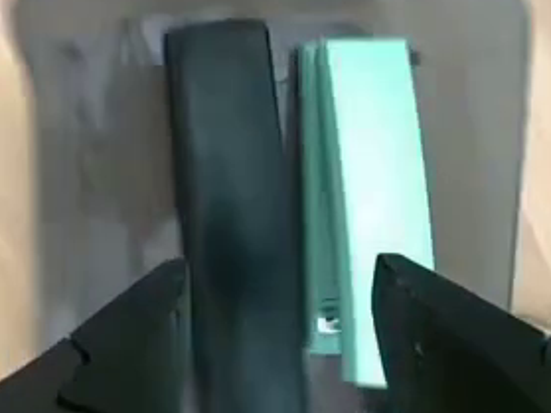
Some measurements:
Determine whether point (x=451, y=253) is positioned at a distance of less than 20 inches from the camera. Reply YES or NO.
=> YES
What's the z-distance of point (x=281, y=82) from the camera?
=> approx. 22.9 centimeters
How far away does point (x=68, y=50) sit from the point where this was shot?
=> approx. 23.2 centimeters
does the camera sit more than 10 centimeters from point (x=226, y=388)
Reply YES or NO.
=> YES
